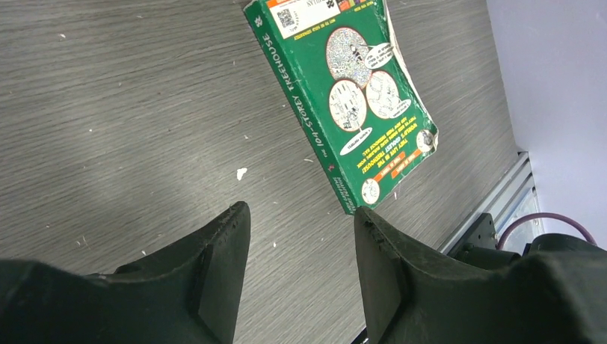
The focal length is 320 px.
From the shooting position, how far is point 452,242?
417 mm

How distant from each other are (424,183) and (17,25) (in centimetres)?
37.4

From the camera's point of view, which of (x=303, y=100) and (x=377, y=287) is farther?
(x=303, y=100)

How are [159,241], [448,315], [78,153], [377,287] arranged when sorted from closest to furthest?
1. [448,315]
2. [377,287]
3. [78,153]
4. [159,241]

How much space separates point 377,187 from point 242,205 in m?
0.18

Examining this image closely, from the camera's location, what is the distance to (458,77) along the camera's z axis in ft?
1.46

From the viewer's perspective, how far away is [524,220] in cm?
55.6

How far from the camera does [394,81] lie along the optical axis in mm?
310

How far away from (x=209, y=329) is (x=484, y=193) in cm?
49.4

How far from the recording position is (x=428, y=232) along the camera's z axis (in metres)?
0.39

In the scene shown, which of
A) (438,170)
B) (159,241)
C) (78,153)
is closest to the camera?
(78,153)

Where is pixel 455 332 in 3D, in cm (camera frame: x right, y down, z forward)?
(2.6, 2.7, 5.4)

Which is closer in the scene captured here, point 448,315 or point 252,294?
point 448,315

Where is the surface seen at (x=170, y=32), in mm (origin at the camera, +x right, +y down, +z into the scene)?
(-88, -92, 213)

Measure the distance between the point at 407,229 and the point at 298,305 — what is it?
160 millimetres

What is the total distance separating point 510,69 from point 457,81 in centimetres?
16.9

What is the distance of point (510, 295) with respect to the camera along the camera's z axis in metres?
0.04

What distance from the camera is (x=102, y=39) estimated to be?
7.46 inches

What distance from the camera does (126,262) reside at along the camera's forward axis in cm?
19.2

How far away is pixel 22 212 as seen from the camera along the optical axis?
0.540 ft

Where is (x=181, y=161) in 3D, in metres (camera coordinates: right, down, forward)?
(-0.081, -0.007, 0.214)

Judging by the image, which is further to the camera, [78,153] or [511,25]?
[511,25]

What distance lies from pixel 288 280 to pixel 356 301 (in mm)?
86
